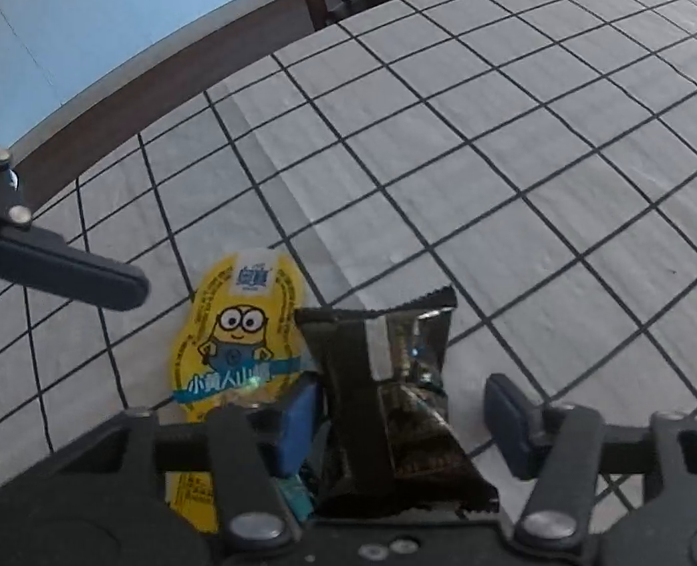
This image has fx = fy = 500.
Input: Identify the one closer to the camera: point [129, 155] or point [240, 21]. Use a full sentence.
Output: Point [129, 155] and point [240, 21] differ in depth, and the closer of them is point [129, 155].
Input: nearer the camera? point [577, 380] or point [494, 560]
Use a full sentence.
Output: Measured from the camera, the closer of point [577, 380] and point [494, 560] is point [494, 560].
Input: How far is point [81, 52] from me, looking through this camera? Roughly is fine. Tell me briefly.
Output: The photo places point [81, 52] at a depth of 151 cm.
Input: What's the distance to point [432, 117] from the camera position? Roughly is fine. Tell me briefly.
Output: Judging by eye, point [432, 117] is 25 cm from the camera.
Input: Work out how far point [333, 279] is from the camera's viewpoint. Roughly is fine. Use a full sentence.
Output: From the viewpoint of this photo, point [333, 279] is 21 cm away.
